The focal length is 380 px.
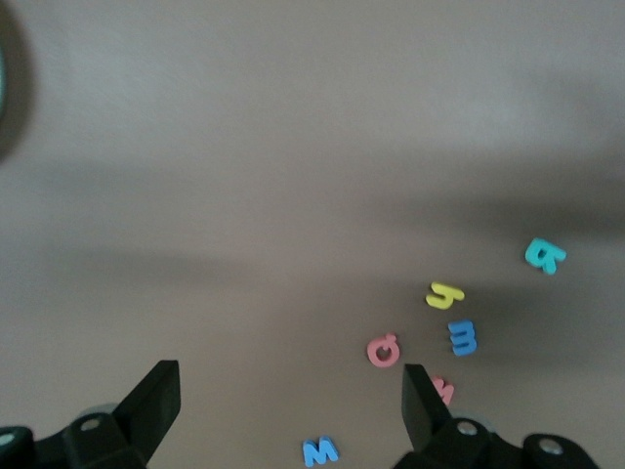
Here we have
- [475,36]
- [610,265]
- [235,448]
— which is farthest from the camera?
[235,448]

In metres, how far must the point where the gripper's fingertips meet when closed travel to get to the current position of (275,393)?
0.279

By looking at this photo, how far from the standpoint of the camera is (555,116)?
0.346 m

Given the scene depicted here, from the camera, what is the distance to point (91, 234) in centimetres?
37.1

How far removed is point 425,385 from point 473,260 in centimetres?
28.0

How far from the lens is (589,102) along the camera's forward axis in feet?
1.125

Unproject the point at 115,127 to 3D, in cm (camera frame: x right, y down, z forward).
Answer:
(-18.3, -10.2, 34.5)

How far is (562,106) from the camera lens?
34.4 centimetres

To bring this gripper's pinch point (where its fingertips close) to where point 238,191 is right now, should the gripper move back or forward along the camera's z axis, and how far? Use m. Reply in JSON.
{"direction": "forward", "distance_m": 0.197}

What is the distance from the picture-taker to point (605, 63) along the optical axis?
0.335 meters

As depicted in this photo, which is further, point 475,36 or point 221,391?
point 221,391

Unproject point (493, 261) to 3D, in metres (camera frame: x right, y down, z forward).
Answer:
(0.180, 0.023, 0.382)

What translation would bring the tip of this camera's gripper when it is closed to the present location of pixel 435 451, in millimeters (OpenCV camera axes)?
(41, -7, -68)

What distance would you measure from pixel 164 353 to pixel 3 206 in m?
0.212

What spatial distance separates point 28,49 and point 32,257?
0.193m

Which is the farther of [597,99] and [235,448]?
[235,448]

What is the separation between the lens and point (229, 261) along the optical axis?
0.379 meters

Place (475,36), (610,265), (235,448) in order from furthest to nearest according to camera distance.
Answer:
(235,448), (610,265), (475,36)

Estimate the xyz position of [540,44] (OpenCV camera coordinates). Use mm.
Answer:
(198, -171, 330)

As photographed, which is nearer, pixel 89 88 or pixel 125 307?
pixel 89 88

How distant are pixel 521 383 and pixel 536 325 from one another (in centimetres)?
7.1

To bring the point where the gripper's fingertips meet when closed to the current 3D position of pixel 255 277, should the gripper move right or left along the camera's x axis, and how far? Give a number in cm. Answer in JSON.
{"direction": "left", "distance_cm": 5.1}

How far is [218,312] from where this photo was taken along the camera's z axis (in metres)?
0.393

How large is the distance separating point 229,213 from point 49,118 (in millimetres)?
182

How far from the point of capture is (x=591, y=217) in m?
0.371

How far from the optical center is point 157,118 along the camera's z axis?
343mm

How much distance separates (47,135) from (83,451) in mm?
348
